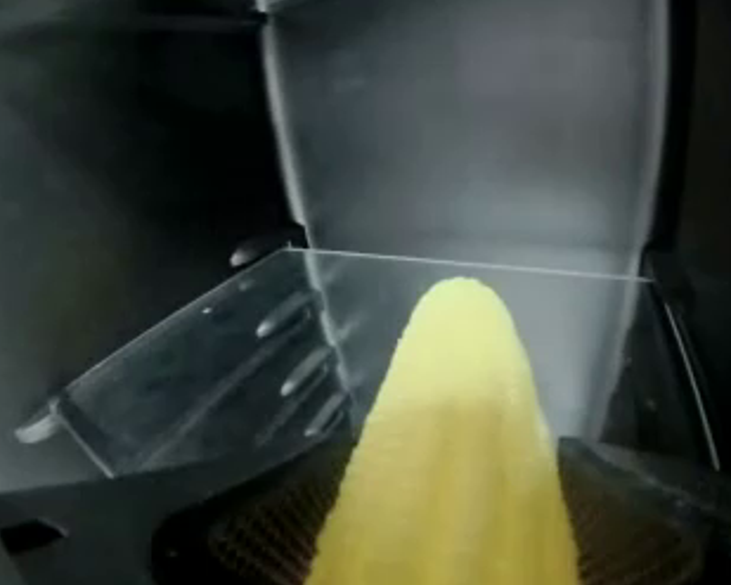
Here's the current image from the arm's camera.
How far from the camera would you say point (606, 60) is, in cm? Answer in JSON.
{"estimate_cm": 14.7}

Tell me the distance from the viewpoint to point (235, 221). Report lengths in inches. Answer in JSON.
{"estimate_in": 11.2}

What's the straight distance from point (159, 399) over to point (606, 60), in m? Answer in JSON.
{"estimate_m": 0.358}

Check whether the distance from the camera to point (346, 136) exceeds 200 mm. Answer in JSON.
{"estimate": true}

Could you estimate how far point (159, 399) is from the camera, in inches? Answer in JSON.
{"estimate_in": 9.6}

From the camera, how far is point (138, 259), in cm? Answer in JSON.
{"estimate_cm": 22.4}

